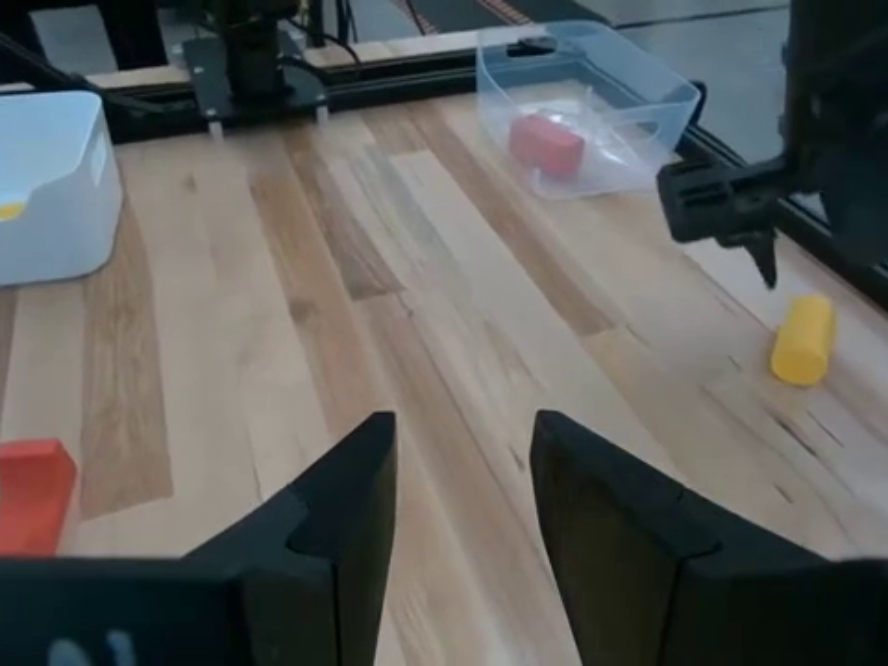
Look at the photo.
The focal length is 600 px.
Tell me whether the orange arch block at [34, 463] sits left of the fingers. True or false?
True.
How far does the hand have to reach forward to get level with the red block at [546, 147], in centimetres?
Approximately 42.1 centimetres.
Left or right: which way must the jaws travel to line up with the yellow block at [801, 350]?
Right.
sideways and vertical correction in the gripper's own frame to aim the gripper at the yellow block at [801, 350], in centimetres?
22.9 centimetres right; 7.9 centimetres down.
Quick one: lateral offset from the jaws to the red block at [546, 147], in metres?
0.101 metres right.
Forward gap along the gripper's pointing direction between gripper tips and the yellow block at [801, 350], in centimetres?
Approximately 24.2 centimetres.
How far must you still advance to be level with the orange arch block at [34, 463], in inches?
Approximately 6.2 inches.
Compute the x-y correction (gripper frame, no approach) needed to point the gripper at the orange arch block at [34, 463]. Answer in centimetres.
19.8 centimetres left; 10.6 centimetres down.
